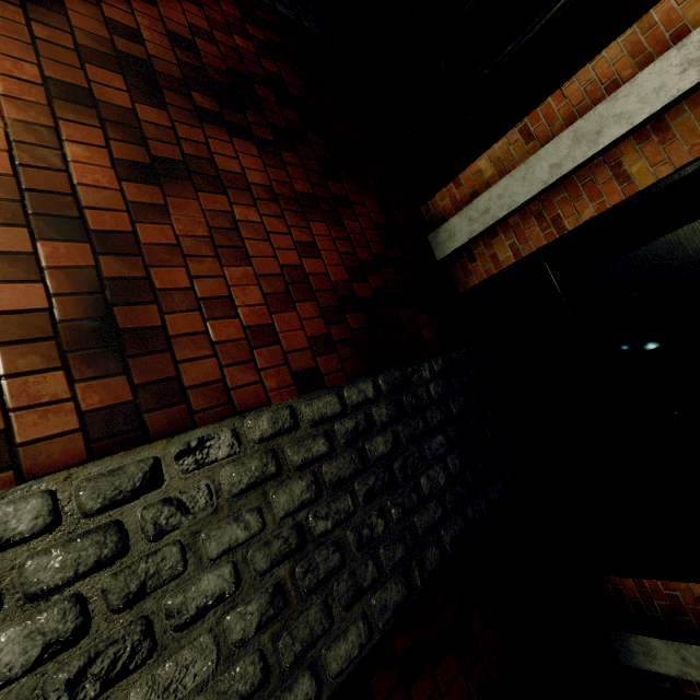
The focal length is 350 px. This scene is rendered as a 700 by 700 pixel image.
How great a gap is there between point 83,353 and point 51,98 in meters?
1.38

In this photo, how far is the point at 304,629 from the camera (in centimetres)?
156

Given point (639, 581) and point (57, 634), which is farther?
point (639, 581)

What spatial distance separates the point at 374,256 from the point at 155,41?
6.79 ft

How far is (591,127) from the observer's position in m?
2.61

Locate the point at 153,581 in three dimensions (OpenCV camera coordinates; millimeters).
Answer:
(-728, 858, 1298)

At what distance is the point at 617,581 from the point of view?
3.12m

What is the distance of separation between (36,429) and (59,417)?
74 millimetres

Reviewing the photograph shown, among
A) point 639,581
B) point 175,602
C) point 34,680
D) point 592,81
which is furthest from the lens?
point 639,581

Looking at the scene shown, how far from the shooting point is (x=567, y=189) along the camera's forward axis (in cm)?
291

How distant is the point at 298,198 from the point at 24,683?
8.98ft

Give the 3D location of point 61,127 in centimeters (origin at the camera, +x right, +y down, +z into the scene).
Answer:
(-143, -110, 174)

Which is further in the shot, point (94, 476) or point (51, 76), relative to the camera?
point (51, 76)

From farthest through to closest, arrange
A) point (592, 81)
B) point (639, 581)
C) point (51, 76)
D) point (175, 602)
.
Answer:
point (639, 581), point (592, 81), point (51, 76), point (175, 602)

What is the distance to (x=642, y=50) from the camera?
8.09 ft

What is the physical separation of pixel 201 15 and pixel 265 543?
3758 millimetres

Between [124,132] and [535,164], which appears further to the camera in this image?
[535,164]

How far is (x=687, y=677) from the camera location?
9.00ft

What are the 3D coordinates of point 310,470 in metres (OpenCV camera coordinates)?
(-0.21, 0.64, 1.86)

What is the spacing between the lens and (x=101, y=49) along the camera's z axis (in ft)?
6.72

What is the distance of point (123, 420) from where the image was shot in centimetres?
145

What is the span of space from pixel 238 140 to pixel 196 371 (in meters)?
1.76

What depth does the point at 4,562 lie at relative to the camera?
109 cm
